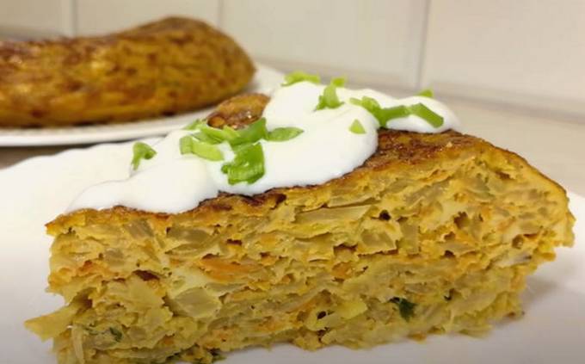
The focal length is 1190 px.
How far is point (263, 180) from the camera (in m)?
0.266
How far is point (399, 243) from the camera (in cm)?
27.5
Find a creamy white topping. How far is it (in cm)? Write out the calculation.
Pixel: (281, 157)
Edges: (68, 209), (443, 106)
Span in the image = √((443 - 68)² + (209 - 106)²) = 389 px
Real span ≈ 8.8 cm
Distance = focal length · real span / span in the image = 1190 · 8.8 / 389 = 26.9 cm
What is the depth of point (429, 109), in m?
0.295
